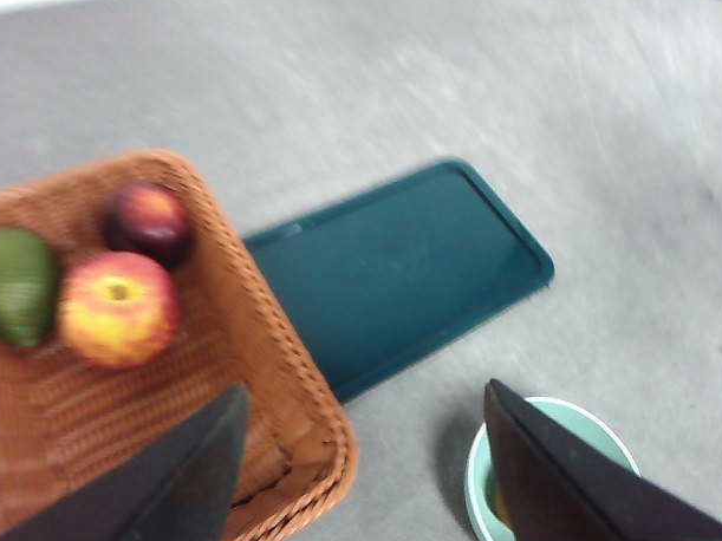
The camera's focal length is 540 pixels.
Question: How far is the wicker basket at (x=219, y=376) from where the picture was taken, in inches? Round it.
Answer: It's roughly 15 inches from the lens.

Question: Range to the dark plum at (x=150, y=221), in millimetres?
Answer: It's 375 millimetres away.

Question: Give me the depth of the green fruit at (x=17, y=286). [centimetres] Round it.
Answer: The green fruit at (x=17, y=286) sits about 35 centimetres away.

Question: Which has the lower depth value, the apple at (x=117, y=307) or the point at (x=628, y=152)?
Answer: The apple at (x=117, y=307).

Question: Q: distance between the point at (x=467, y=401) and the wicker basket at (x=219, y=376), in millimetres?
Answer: That's roughly 190 millimetres.

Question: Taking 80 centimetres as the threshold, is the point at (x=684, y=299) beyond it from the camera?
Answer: no

